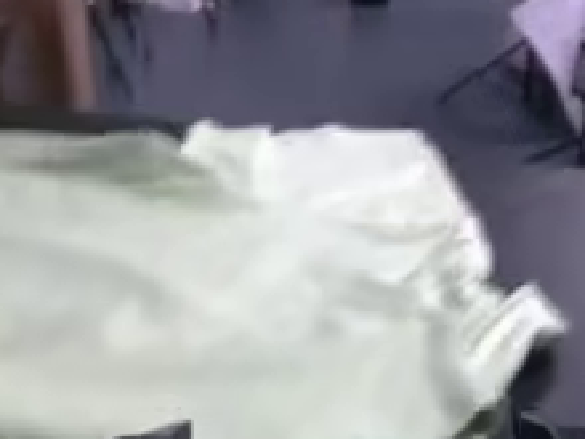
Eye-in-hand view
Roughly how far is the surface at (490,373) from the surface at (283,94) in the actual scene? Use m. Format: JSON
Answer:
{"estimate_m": 3.24}
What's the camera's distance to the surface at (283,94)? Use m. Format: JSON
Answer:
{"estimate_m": 3.52}
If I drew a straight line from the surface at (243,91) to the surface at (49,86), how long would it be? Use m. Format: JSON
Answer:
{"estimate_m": 2.27}
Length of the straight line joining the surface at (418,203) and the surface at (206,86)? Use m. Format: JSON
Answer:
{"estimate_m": 3.18}
